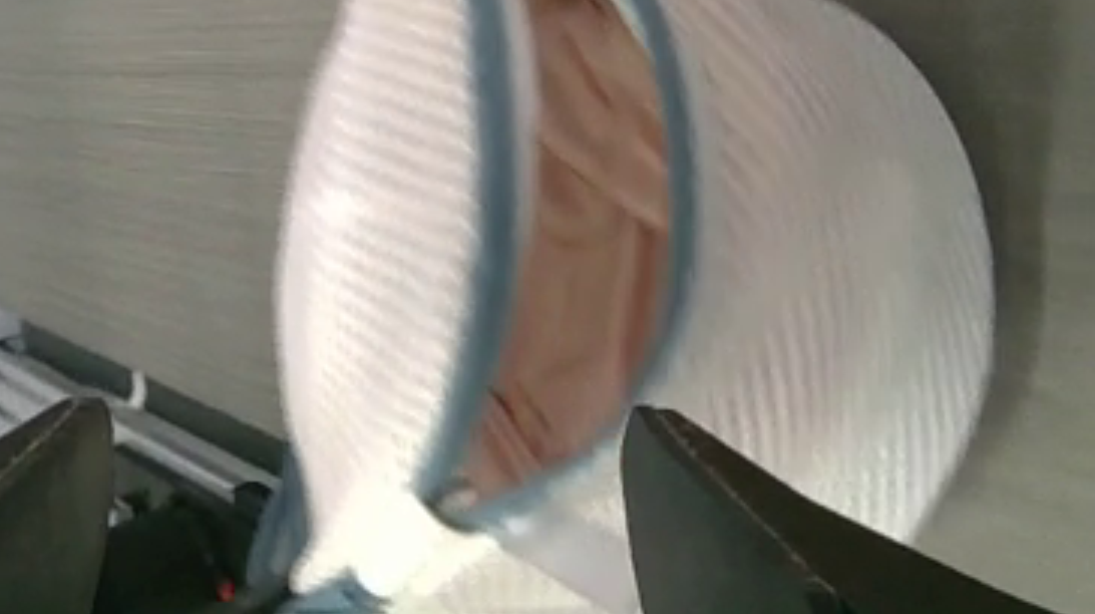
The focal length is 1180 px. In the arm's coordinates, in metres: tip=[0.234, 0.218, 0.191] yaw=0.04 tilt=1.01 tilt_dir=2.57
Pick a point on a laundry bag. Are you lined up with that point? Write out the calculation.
Laundry bag: at (494, 170)
Where the gripper would land if it went straight down: (695, 314)
Error right in the picture ≈ -0.019 m
Error up in the picture ≈ 0.024 m
Picture right, in the arm's axes = (cos(yaw), sin(yaw)) = (cos(0.04), sin(0.04)) = (0.999, 0.040)
Picture up, in the arm's axes = (-sin(yaw), cos(yaw)) = (-0.040, 0.999)
Move = error right × picture right + error up × picture up = -0.019 × (0.999, 0.040) + 0.024 × (-0.040, 0.999) = (-0.020, 0.023) m
Goal = tip + move = (0.234, 0.218) + (-0.020, 0.023) = (0.214, 0.241) m
Length of the move = √((-0.020)² + 0.023²) = 0.030 m
Lined up (within 0.02 m)? 0.030 ≥ 0.02, so no
